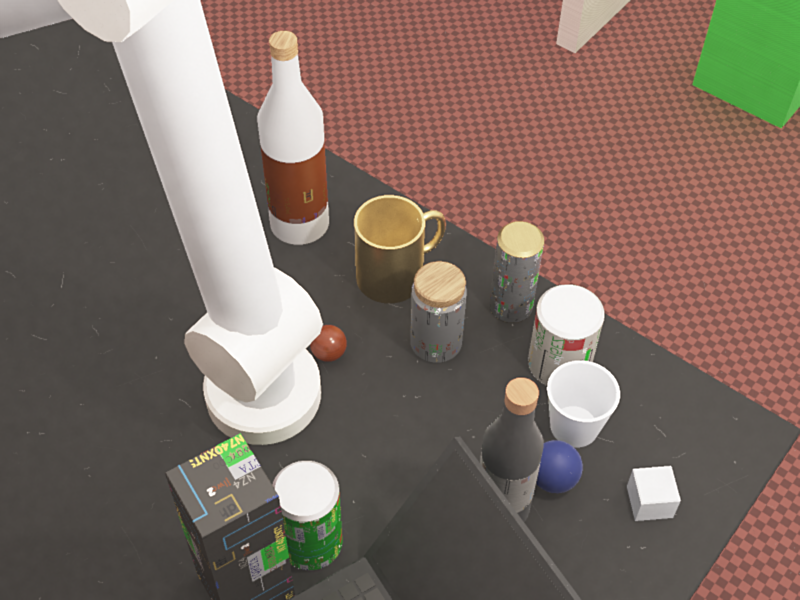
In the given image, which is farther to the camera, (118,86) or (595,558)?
(118,86)

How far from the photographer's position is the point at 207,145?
98.7cm

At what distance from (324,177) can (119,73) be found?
1.426 ft

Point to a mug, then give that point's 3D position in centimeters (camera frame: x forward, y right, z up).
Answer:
(391,229), at (141.7, -1.1, 8.7)

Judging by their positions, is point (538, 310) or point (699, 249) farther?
point (699, 249)

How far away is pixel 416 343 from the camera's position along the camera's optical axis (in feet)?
4.39

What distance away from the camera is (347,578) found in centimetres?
117.9

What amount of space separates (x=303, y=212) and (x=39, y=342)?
0.35 meters

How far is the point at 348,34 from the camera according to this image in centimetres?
311.3

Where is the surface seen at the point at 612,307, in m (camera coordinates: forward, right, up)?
(2.567, 0.475, -0.017)

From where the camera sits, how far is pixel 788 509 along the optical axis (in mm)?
2272

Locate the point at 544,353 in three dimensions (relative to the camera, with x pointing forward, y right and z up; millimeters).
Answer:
(1290, 162, -60)

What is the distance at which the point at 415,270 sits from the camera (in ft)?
4.52

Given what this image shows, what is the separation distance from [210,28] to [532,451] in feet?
7.51

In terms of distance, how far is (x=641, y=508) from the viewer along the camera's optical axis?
3.969ft

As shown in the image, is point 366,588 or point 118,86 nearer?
point 366,588

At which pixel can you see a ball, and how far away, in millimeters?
(329, 343), 1323 millimeters

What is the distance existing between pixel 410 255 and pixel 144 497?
406mm

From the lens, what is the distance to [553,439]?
4.246ft
